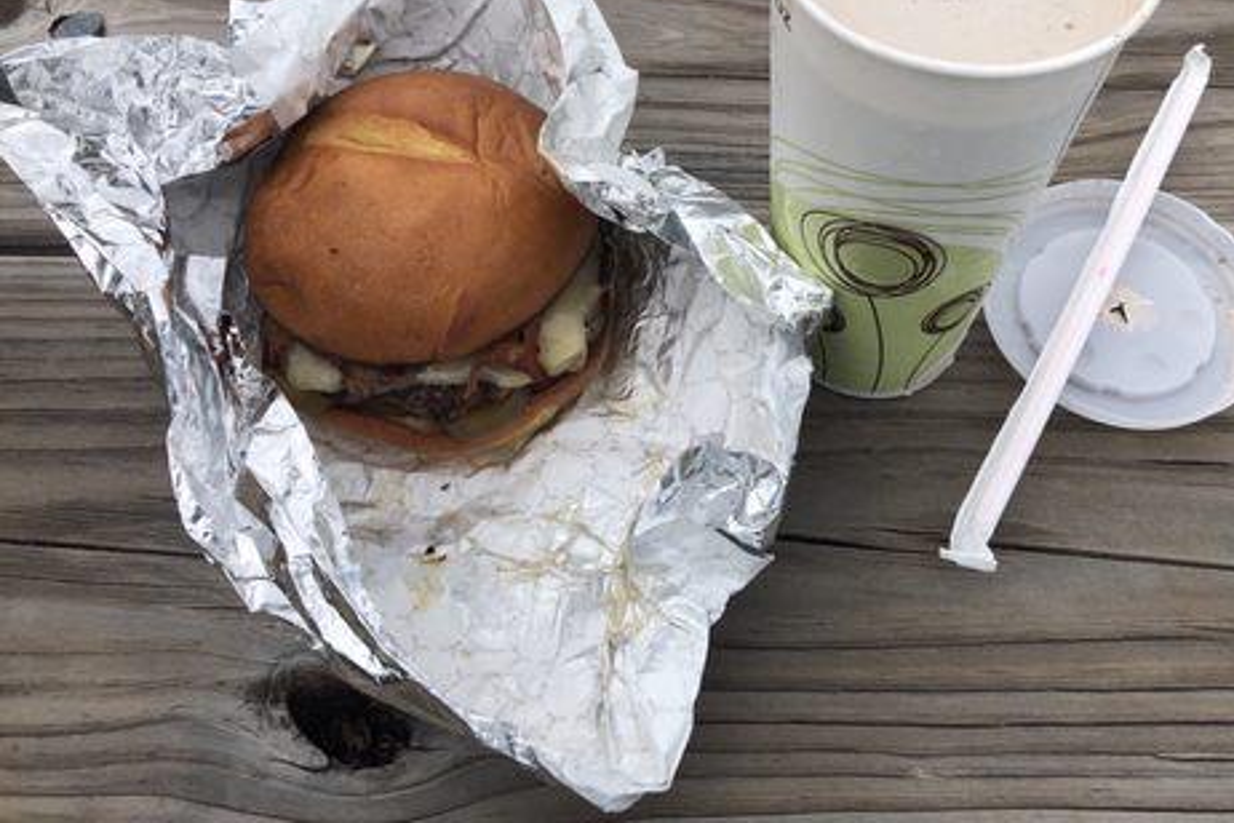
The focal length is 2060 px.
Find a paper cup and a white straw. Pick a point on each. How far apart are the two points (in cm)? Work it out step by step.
Paper cup: at (917, 118), depth ≈ 51.9 cm
White straw: at (1075, 324), depth ≈ 61.3 cm
Gap in the image plane ≈ 7.7 cm
Depth gap = 61.3 − 51.9 = 9.4 cm
Straight-line distance = √(gap in the image plane² + depth gap²) = √(7.7² + 9.4²) = 12.2 cm
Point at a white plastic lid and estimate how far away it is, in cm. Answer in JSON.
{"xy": [1147, 313], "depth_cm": 64.7}
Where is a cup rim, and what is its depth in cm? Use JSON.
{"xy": [952, 62], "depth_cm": 51.2}
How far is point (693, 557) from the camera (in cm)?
57.3
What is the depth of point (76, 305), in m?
0.64
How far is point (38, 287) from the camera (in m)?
0.65
